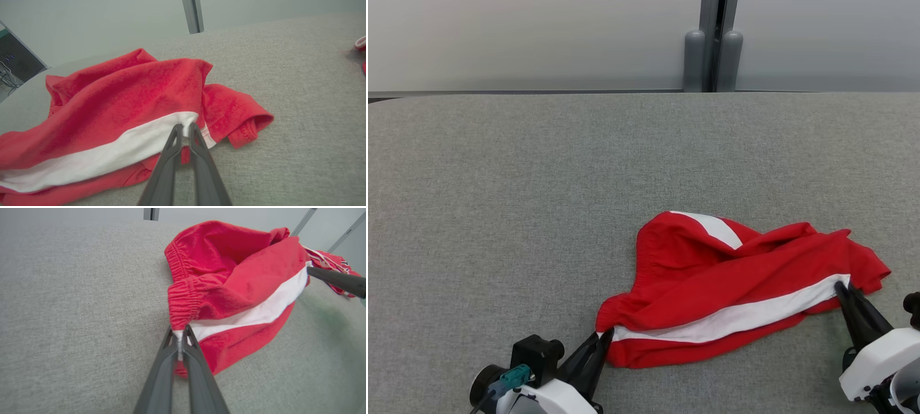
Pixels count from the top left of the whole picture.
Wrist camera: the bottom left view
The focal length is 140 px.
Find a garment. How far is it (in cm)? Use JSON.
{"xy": [243, 282], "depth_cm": 13.9}
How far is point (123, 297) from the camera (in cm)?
14.8
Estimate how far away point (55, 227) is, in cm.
20.8
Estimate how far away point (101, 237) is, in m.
0.21
